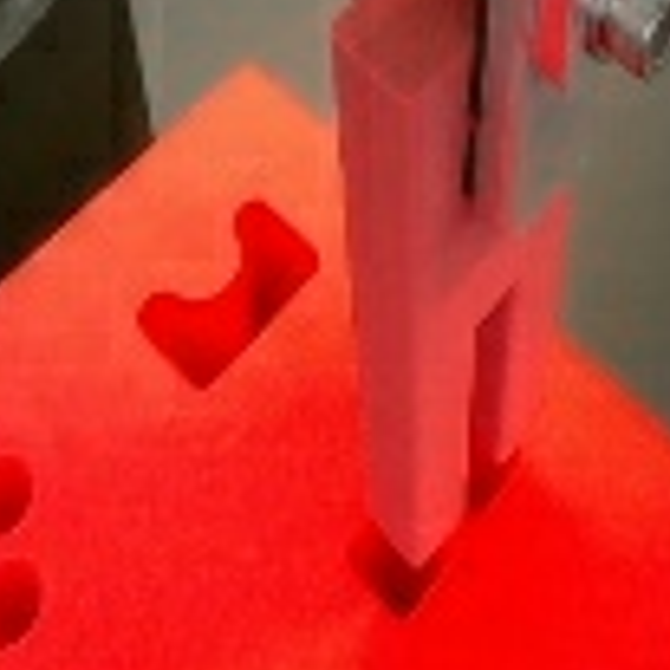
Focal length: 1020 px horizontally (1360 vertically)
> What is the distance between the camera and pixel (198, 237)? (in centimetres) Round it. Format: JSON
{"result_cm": 26}
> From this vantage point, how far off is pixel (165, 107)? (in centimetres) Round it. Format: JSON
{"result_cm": 35}
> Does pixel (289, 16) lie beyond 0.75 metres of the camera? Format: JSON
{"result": false}
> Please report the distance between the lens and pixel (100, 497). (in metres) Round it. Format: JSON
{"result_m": 0.23}
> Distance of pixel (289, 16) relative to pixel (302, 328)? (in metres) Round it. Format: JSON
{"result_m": 0.15}
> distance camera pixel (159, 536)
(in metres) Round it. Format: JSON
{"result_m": 0.22}
